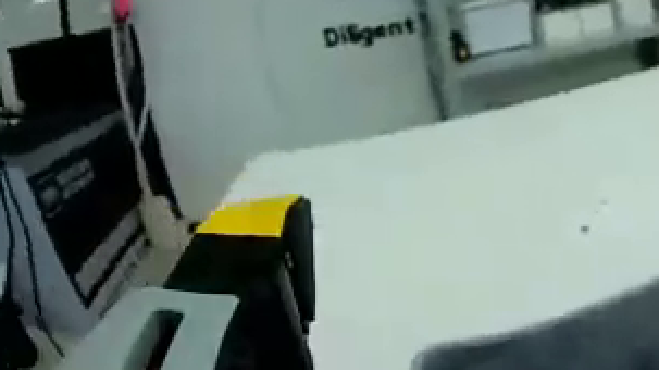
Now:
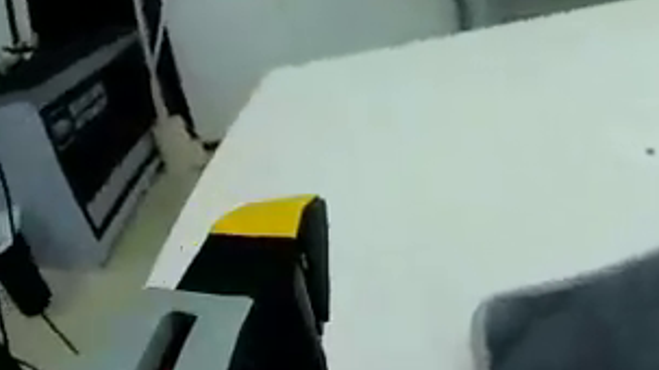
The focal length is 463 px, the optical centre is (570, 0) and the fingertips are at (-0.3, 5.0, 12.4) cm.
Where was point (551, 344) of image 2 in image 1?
out of view
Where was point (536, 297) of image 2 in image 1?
[473, 347]
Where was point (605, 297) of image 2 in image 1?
[538, 346]
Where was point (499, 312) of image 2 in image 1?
[434, 359]
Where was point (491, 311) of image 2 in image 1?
[427, 359]
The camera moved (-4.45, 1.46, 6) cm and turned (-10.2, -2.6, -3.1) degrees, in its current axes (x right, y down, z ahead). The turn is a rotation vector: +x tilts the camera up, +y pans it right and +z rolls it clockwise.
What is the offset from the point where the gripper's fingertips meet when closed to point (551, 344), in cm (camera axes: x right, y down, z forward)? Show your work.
In image 1: out of view, so can't triangulate
Depth ≈ 19.6 cm
Right of the camera ≈ -1.0 cm
Down from the camera ≈ 18.4 cm
From the fingertips = (right, down, depth) - fingertips = (-1.0, 18.4, 19.6) - (-0.3, 5.0, 12.4) = (-0.7, 13.4, 7.2) cm
Between the fingers? no
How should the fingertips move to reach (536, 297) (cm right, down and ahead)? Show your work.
In image 1: (473, 347)
Lens distortion: too large to triangulate
Depth ≈ 23.5 cm
Right of the camera ≈ -2.1 cm
Down from the camera ≈ 17.7 cm
From the fingertips = (right, down, depth) - fingertips = (-2.1, 17.7, 23.5) - (-0.3, 5.0, 12.4) = (-1.8, 12.7, 11.1) cm
Between the fingers? no
